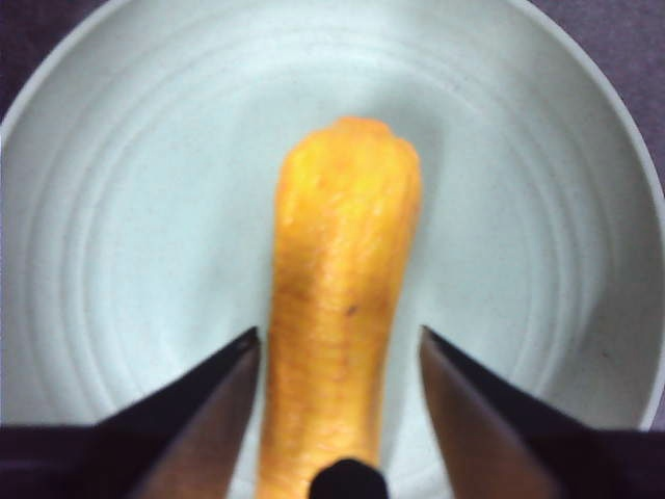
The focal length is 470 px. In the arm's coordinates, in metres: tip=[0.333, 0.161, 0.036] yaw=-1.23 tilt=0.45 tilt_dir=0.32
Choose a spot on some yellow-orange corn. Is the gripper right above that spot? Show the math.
Yellow-orange corn: pixel (343, 282)
Where the gripper would land: (340, 338)
Gap right in the picture ≈ -0.001 m
Gap up in the picture ≈ 0.016 m
Picture right, in the arm's axes = (cos(yaw), sin(yaw)) = (cos(-1.23), sin(-1.23)) = (0.334, -0.942)
Picture up, in the arm's axes = (-sin(yaw), cos(yaw)) = (0.942, 0.334)
Move = gap right × picture right + gap up × picture up = -0.001 × (0.334, -0.942) + 0.016 × (0.942, 0.334) = (0.015, 0.006) m
New position = tip + move = (0.333, 0.161) + (0.015, 0.006) = (0.348, 0.167) m
Length of the move = √(0.015² + 0.006²) = 0.016 m
Lined up (within 0.02 m)? 0.016 < 0.02, so yes
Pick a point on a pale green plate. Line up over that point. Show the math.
Pale green plate: pixel (136, 208)
Where the gripper would land: (340, 338)
Gap right in the picture ≈ -0.068 m
Gap up in the picture ≈ 0.040 m
Picture right, in the arm's axes = (cos(yaw), sin(yaw)) = (cos(-1.23), sin(-1.23)) = (0.334, -0.942)
Picture up, in the arm's axes = (-sin(yaw), cos(yaw)) = (0.942, 0.334)
Move = gap right × picture right + gap up × picture up = -0.068 × (0.334, -0.942) + 0.040 × (0.942, 0.334) = (0.015, 0.077) m
New position = tip + move = (0.333, 0.161) + (0.015, 0.077) = (0.348, 0.238) m
Length of the move = √(0.015² + 0.077²) = 0.078 m
Already lined up (within 0.02 m)? 0.078 ≥ 0.02, so no
